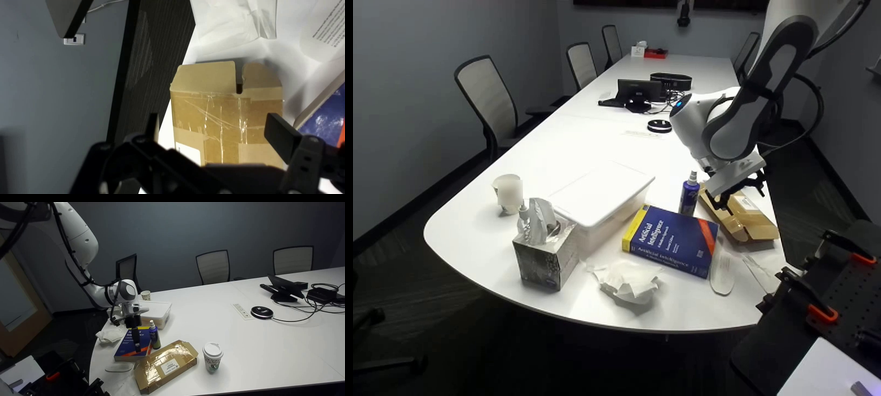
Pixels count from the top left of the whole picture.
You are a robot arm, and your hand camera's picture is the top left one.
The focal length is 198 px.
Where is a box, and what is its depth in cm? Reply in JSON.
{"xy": [226, 116], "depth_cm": 21.4}
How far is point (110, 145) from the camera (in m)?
0.11
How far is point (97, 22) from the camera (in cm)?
127.3
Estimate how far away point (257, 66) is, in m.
0.22
